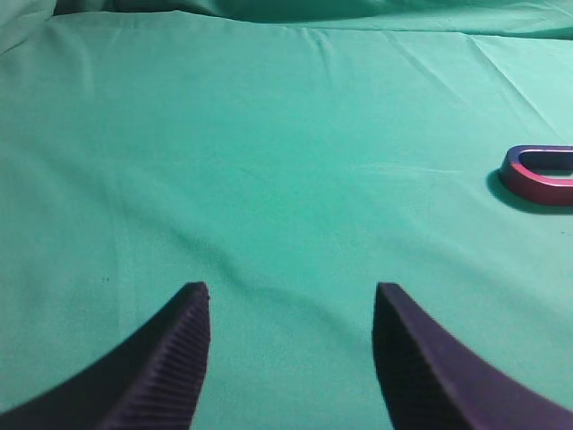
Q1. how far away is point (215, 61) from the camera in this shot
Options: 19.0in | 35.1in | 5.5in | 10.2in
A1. 19.0in

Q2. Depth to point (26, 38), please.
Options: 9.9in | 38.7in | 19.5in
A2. 19.5in

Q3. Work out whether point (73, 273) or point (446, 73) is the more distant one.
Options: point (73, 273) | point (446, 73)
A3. point (446, 73)

